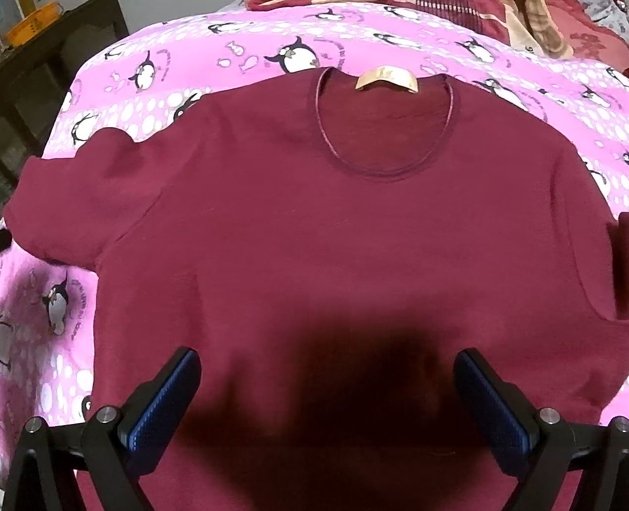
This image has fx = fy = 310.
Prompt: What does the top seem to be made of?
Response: Soft knit fabric

Prompt: How far is pixel 337,264 from where the picture was taken?
Response: 17.3 cm

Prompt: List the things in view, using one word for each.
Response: Shirt, label, sheet, gripper, table

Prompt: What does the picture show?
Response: A maroon short-sleeved top lies spread out on a pink penguin-print sheet, with two dark gripper fingers reaching over it.

